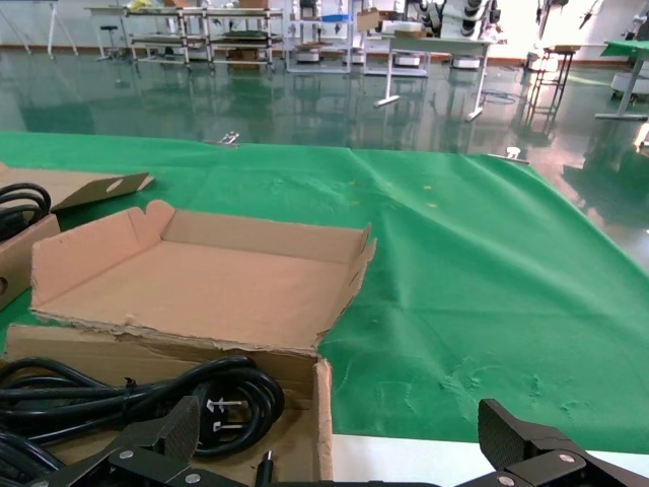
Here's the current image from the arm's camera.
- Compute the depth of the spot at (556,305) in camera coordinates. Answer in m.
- Approx. 0.360 m.
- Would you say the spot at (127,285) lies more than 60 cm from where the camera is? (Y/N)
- N.
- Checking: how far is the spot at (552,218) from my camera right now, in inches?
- Approx. 19.6 in.
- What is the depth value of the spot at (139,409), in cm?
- Approx. 24.5 cm.
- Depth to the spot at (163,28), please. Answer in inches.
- Approx. 197.1 in.
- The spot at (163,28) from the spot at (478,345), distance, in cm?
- Approx. 590.0 cm.
